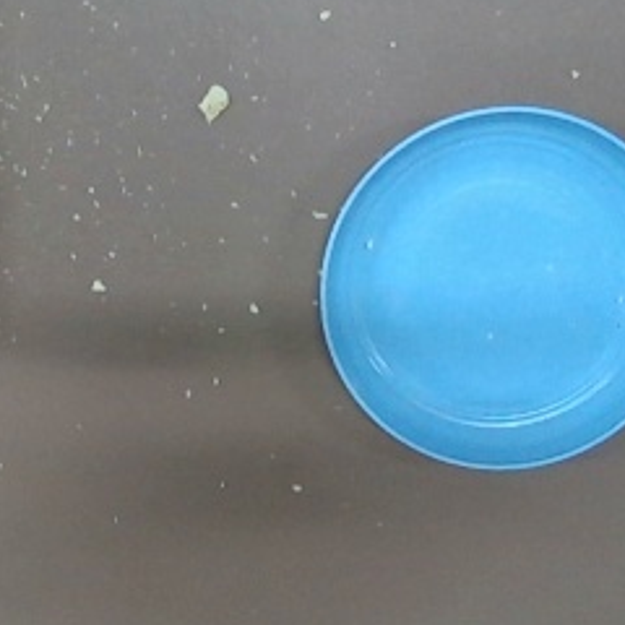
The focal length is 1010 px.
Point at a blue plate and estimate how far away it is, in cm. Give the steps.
Pixel: (511, 256)
Opposite edges: (506, 108), (506, 467)
Apparent span = 467 − 108 = 359 px
Real span ≈ 20.0 cm
Distance from the camera = focal length × real span / apparent span = 1010 × 20.0 / 359 = 56.3 cm
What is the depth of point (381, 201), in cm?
55.1
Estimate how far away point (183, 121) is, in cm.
55.6
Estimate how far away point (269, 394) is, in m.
0.584
